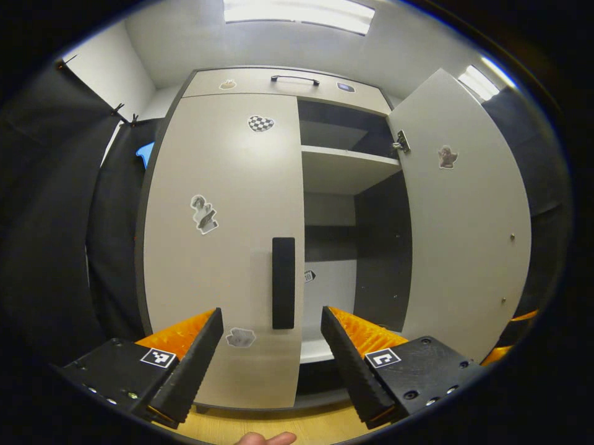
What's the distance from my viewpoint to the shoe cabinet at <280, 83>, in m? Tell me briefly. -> Estimated at 0.340 metres.
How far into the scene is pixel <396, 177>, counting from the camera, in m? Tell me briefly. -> Looks like 0.420 metres.
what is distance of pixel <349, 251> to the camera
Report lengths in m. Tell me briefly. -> Around 0.603 metres.
